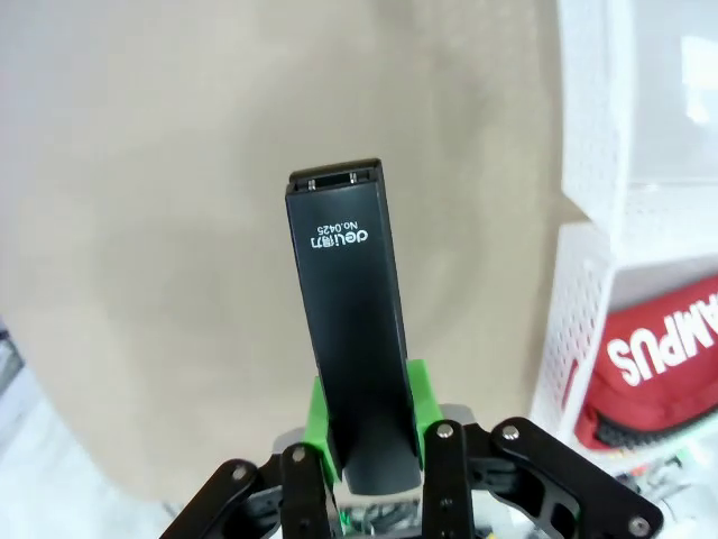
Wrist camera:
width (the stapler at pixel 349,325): 27 millimetres.
